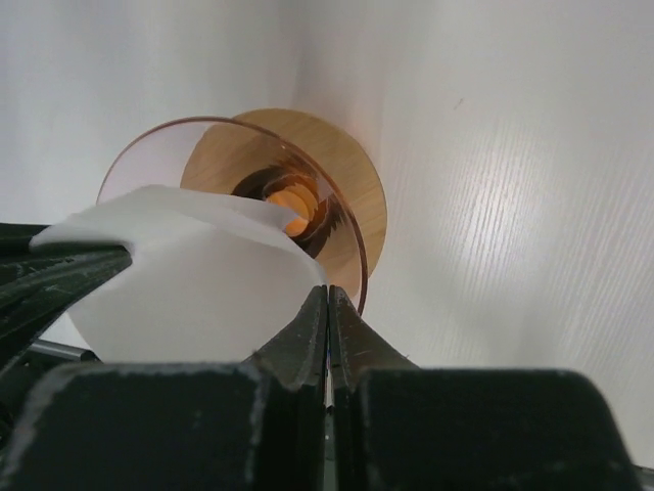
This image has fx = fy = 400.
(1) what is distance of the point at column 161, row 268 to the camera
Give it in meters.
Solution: 0.173 meters
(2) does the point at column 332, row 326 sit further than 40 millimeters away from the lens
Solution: yes
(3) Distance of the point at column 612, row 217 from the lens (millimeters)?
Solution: 322 millimeters
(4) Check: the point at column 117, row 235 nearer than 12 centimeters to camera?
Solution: no
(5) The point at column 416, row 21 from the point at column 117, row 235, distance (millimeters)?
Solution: 266 millimeters
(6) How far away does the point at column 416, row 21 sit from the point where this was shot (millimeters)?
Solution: 301 millimeters
